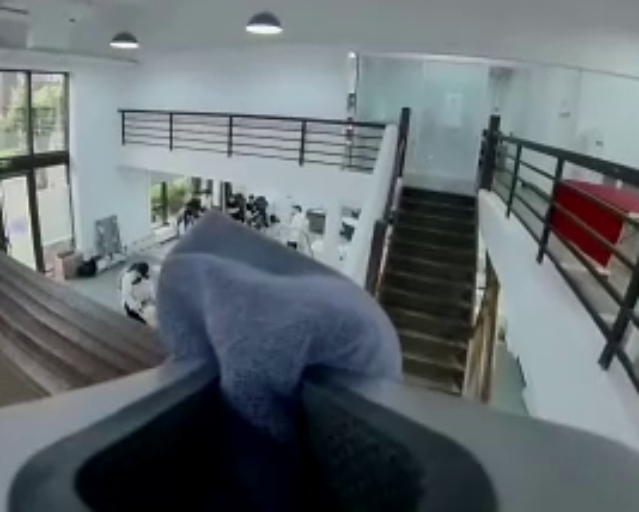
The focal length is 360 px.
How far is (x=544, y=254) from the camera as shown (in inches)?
116.97

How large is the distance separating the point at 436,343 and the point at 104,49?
27.109ft

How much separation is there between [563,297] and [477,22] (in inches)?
185.36

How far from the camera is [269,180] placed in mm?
6874

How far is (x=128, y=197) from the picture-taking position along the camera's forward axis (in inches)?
333.34

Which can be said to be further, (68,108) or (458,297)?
(68,108)

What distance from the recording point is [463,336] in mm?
4529

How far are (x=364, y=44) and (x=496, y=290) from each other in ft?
14.283

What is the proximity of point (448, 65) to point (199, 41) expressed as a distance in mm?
5133

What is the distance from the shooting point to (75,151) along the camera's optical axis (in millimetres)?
6647

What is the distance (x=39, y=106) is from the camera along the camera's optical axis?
5.729 m

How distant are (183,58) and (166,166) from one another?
2.463 m

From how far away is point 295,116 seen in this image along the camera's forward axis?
6.487 metres

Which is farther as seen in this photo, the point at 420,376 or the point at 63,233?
the point at 63,233

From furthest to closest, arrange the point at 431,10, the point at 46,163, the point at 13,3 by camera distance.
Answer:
the point at 46,163 → the point at 431,10 → the point at 13,3

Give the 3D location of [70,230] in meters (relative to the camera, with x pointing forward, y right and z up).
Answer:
(7.327, -5.831, 0.421)

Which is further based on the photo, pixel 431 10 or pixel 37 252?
pixel 37 252

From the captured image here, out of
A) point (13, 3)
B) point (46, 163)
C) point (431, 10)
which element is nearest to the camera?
point (13, 3)

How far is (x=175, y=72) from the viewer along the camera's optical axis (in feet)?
22.327

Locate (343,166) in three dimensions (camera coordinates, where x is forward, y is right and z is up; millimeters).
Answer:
(6574, 467, 1635)

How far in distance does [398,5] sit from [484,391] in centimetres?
553.5

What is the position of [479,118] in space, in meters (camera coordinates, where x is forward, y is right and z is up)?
(6.864, 3.322, 2.655)

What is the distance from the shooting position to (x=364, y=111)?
291.21 inches
